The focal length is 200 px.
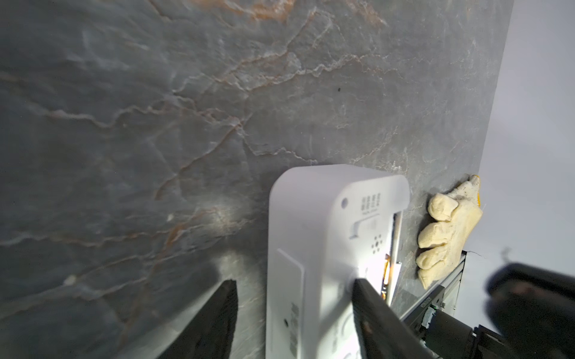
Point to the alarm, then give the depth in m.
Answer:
(310,223), 0.081 m

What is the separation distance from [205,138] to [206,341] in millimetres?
70

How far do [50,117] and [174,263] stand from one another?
6.3 centimetres

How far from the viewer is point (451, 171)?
1.095 ft

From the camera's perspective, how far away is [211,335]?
0.216 ft

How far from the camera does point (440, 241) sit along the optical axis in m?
0.296

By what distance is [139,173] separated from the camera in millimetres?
76

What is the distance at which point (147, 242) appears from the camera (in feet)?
0.264

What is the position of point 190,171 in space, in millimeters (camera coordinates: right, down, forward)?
(-42, -2, 87)

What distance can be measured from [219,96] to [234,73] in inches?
0.49

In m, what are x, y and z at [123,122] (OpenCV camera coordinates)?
(-0.058, -0.018, 0.071)

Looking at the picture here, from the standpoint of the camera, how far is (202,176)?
9.0cm

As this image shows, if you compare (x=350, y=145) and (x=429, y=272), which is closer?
(x=350, y=145)

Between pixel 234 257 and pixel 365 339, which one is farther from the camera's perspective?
pixel 234 257

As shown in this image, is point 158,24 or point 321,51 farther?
point 321,51

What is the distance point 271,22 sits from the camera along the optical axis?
0.324 feet

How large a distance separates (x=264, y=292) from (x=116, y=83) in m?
0.118

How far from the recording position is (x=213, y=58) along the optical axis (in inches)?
3.36
